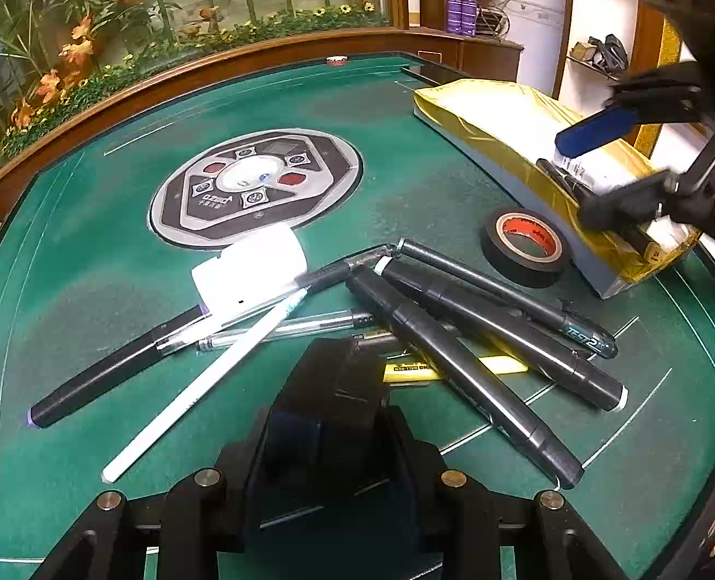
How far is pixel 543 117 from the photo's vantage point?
33.6 centimetres

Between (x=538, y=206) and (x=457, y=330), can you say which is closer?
(x=457, y=330)

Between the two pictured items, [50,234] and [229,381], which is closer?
[229,381]

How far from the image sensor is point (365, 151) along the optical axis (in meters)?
0.29

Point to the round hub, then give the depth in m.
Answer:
(255, 189), 0.260 m

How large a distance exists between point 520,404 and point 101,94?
56.19 inches

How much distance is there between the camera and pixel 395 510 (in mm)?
115

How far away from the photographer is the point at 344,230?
0.728 ft

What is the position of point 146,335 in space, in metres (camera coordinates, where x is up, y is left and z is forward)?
(-0.022, 0.113, 0.154)

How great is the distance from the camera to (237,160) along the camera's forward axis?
0.971ft

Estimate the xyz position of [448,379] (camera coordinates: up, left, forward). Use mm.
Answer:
(-38, -40, 139)

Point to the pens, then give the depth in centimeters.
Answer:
(488,320), 14.6 centimeters

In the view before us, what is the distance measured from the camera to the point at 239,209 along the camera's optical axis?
0.797 feet

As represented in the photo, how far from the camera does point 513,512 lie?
6.2cm

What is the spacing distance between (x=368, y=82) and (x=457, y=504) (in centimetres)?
54.2

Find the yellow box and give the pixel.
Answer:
[497,129]

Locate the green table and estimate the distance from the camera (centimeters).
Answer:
(75, 288), 20.2 centimeters

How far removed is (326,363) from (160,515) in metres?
0.07

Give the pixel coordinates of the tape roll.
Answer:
(526, 246)

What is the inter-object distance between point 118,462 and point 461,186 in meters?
0.30

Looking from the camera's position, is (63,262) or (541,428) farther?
(63,262)

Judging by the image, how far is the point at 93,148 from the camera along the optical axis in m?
0.42
